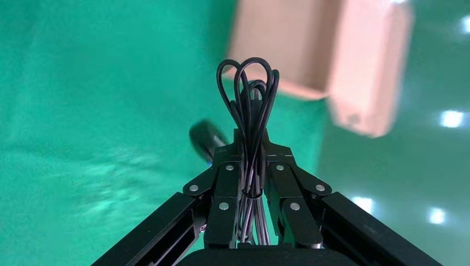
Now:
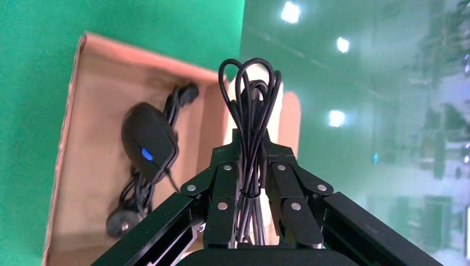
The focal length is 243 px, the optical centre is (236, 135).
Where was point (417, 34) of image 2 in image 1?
out of view
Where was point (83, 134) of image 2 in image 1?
out of view
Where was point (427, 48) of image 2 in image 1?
out of view
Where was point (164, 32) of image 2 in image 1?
out of view
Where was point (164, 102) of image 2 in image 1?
out of view
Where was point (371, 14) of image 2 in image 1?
out of view
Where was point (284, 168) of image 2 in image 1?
on the gripper
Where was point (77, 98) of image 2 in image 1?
out of view
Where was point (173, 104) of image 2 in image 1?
out of view
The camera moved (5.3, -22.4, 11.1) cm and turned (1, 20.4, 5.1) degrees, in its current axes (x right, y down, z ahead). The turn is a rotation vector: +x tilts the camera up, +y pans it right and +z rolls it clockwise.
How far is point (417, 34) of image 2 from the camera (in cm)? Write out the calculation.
Same point in image 1: out of view, so can't triangulate
Depth by eye ≈ 228.5 cm
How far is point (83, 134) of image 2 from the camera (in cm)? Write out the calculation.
Same point in image 1: out of view, so can't triangulate
Depth by eye ≈ 26.4 cm
